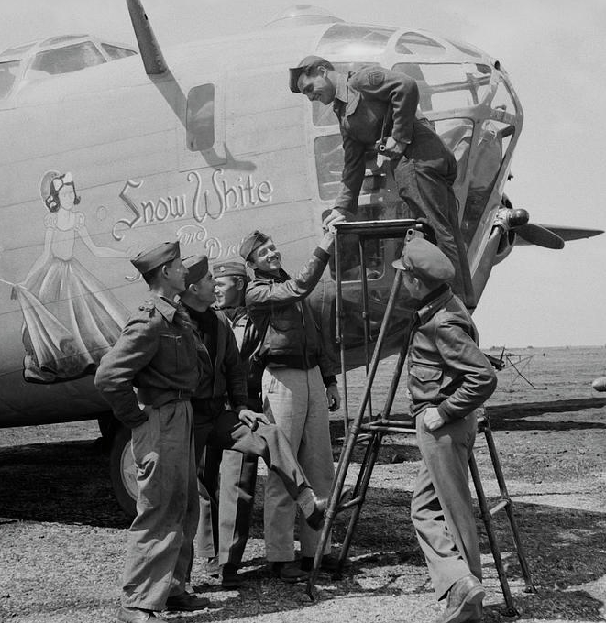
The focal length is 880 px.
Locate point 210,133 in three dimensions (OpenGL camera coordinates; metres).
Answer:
(-0.78, 1.50, -7.37)

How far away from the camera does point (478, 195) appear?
23.5 ft

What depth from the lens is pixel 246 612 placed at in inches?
209

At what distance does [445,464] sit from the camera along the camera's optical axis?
4894mm

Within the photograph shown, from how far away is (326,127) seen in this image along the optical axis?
694 cm

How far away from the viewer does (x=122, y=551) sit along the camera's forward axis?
6782 millimetres

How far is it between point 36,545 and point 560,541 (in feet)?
13.7

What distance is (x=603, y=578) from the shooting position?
5.83m

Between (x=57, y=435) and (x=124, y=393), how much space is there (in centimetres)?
1286

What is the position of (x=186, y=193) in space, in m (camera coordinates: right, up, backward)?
(-0.98, 0.99, -7.39)

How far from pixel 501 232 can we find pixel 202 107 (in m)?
3.76

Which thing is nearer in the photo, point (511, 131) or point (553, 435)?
point (511, 131)

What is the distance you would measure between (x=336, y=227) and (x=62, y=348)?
313 cm

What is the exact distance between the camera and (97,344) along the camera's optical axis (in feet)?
24.8

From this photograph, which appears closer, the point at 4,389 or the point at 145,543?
the point at 145,543

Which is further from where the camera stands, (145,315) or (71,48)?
(71,48)

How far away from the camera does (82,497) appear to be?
370 inches

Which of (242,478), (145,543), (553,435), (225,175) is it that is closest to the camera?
(145,543)

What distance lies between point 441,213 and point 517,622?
8.46 feet

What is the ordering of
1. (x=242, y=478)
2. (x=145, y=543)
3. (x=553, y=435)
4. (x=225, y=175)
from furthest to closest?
(x=553, y=435), (x=225, y=175), (x=242, y=478), (x=145, y=543)

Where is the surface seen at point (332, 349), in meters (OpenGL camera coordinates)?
(0.23, -0.30, -7.00)

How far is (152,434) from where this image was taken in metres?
5.15

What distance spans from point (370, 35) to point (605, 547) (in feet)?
14.6
